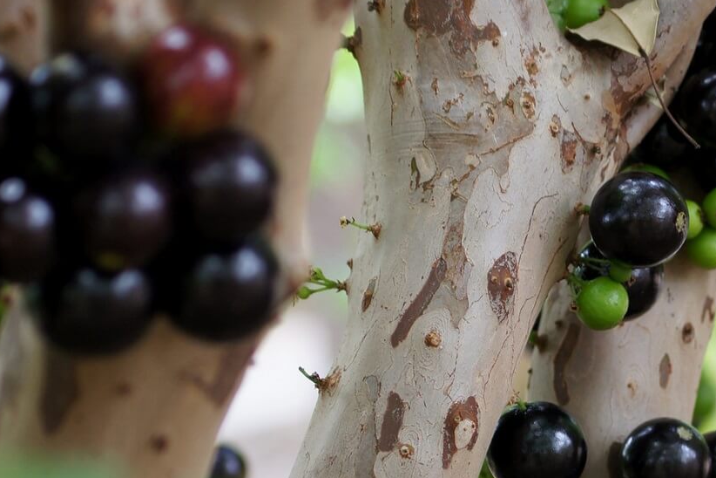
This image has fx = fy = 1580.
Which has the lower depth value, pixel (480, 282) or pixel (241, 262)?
Pixel (241, 262).
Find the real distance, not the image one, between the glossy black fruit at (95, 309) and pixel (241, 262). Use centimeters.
3.2 cm.
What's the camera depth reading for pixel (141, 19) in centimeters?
33.8 cm.
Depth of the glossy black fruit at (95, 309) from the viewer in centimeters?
33.0 cm.
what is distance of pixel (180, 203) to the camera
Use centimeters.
33.5 cm.
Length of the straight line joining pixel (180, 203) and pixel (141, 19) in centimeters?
4.0 cm.
